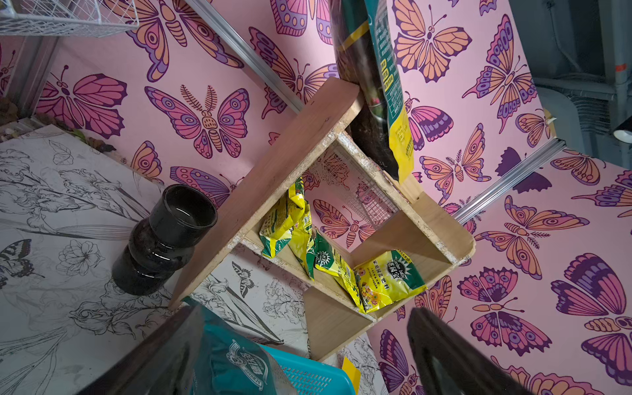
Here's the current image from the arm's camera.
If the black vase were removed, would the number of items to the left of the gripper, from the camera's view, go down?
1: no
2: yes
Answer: 2
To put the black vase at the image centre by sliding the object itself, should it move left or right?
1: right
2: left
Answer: 1
